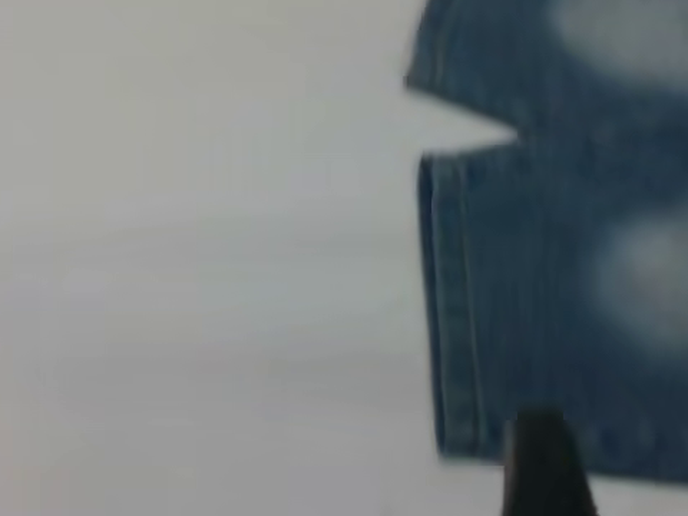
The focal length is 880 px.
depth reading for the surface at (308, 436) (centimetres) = 41
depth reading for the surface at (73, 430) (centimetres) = 41
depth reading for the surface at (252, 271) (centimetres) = 44
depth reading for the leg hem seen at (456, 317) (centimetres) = 43
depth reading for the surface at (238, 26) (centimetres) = 49
